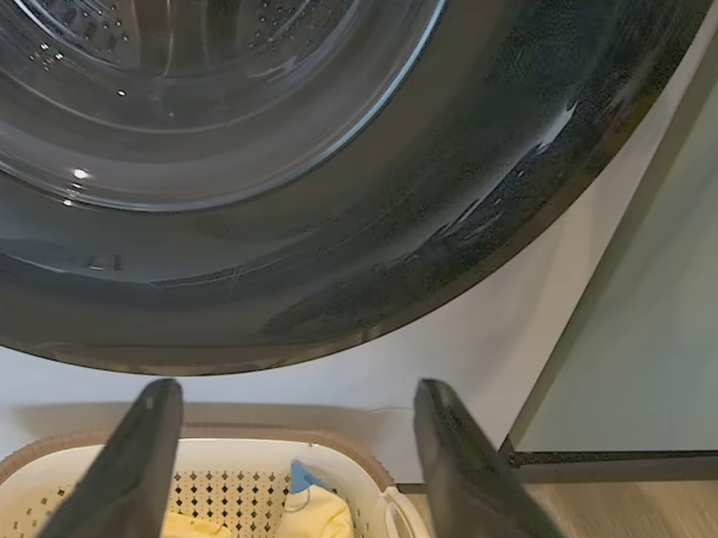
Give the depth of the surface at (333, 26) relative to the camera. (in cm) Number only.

30.6

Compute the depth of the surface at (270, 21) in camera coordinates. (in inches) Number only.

12.2

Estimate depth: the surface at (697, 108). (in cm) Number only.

35.9

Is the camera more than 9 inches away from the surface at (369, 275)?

Yes

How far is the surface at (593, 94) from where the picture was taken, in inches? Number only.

11.6

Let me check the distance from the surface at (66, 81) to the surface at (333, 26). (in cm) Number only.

14.8

